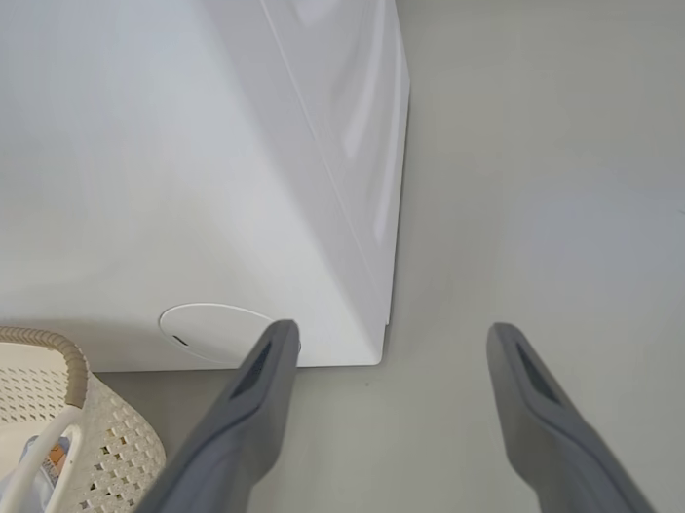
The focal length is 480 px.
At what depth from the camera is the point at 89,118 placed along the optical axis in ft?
0.68

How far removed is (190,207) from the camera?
244mm

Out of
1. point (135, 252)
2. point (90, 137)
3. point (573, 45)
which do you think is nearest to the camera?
point (90, 137)

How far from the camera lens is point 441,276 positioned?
43.5cm

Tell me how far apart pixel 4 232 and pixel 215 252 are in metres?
0.12

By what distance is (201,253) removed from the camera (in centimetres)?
27.5

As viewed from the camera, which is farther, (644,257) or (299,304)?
(644,257)

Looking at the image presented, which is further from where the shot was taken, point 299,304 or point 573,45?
point 573,45

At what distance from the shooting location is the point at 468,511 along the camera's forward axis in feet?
1.02

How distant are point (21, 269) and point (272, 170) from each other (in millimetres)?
198

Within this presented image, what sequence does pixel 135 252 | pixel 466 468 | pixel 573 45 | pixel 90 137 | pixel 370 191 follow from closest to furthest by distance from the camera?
pixel 90 137, pixel 135 252, pixel 466 468, pixel 370 191, pixel 573 45

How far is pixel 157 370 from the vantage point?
0.46 meters

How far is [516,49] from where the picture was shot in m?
0.62

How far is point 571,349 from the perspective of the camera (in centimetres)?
35.5

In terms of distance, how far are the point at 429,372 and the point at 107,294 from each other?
24.2 cm

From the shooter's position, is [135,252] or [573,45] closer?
[135,252]

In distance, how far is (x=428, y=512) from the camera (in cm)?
31.8

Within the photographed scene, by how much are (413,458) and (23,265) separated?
11.40 inches

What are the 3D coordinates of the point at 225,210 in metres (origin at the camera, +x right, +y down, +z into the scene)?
(-0.058, -0.022, 0.243)

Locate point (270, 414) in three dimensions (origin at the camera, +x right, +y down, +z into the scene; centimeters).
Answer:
(-1.1, 2.6, 7.8)

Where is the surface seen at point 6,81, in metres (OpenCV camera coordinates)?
(-0.133, -0.069, 0.195)

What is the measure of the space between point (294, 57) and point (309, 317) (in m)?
0.16

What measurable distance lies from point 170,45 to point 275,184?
0.238 ft
